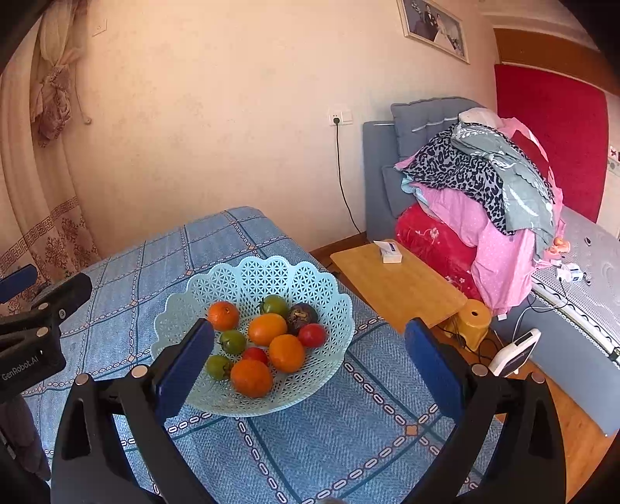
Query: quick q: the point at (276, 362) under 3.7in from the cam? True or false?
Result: false
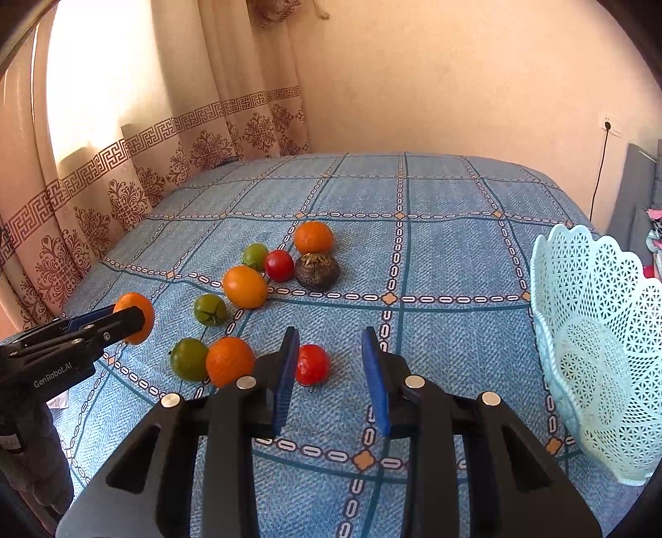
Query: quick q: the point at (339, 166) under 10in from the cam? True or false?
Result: false
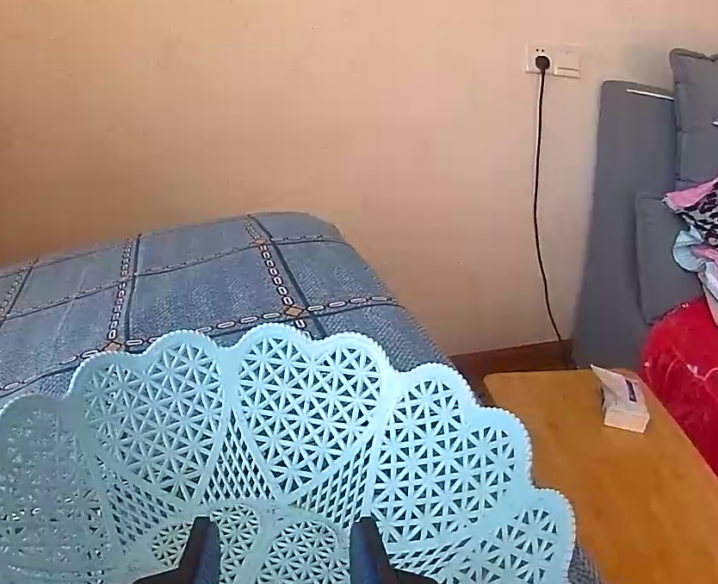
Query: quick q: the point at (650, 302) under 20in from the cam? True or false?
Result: false
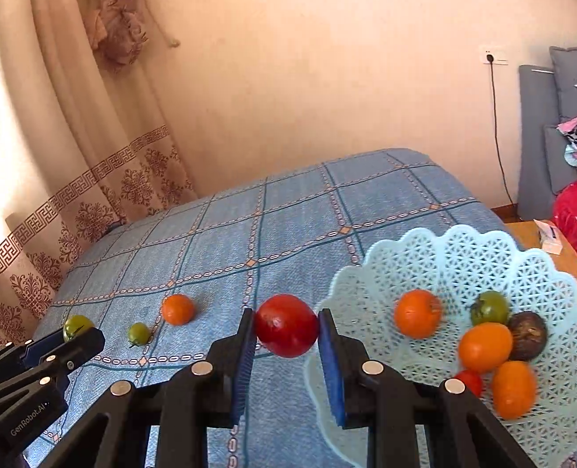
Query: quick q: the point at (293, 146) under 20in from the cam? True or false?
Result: false
